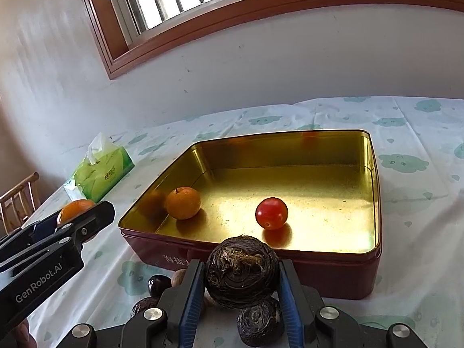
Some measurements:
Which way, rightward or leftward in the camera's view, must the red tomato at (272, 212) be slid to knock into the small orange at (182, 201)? leftward
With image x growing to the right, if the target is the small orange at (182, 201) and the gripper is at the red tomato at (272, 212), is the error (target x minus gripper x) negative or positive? negative
